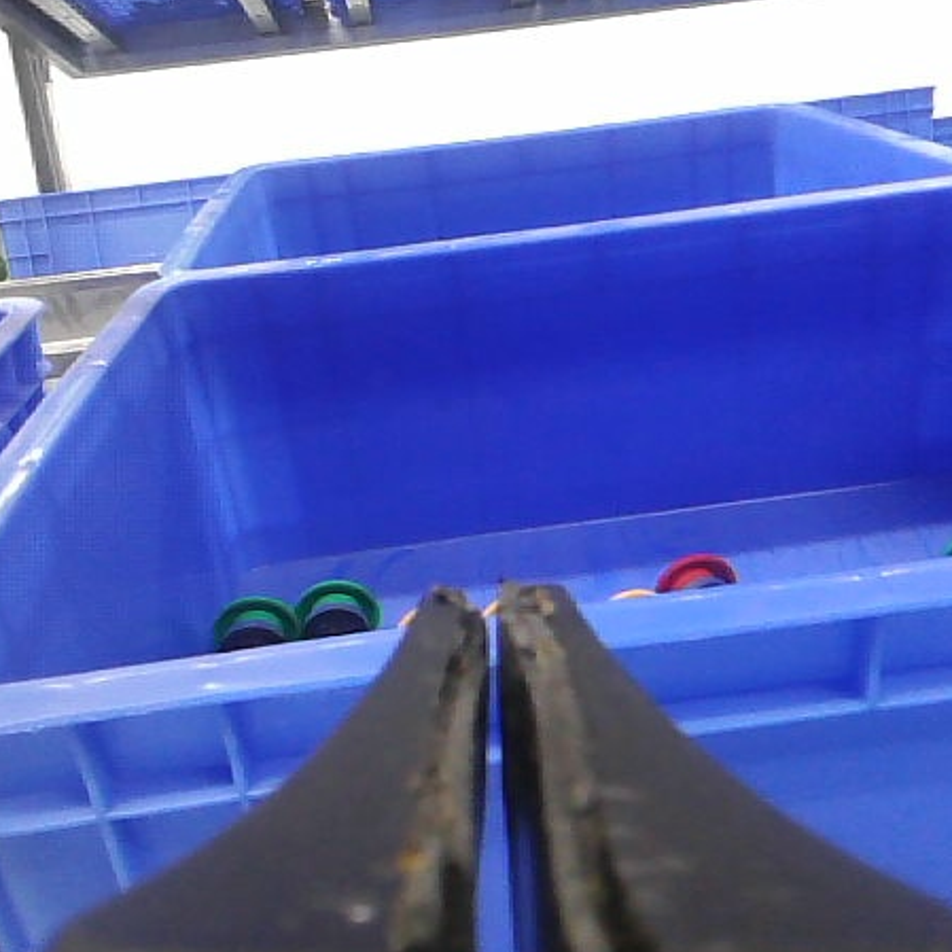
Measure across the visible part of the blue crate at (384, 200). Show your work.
Real span ≈ 42.4 cm
Opposite edges: (192, 222), (904, 136)
Span in the image = √((904 − 192)² + (222 − 136)²) = 717 px
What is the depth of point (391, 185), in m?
0.78
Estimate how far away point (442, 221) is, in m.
0.80
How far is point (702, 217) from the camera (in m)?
0.50
